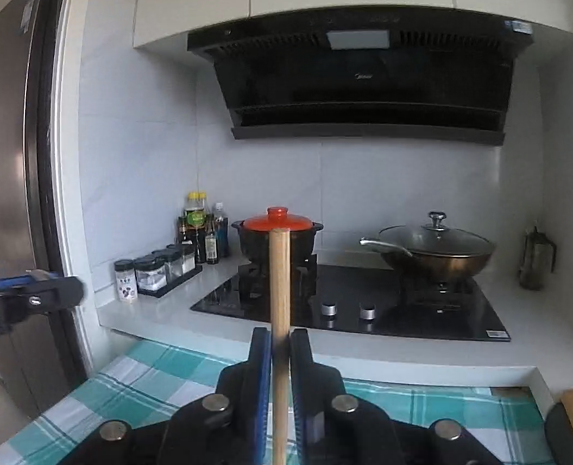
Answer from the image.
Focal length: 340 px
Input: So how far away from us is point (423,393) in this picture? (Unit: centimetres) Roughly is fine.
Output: 52 cm.
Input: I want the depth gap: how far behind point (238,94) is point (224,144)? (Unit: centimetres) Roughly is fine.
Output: 22 cm.
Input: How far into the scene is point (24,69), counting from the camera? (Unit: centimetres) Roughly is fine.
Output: 63 cm.
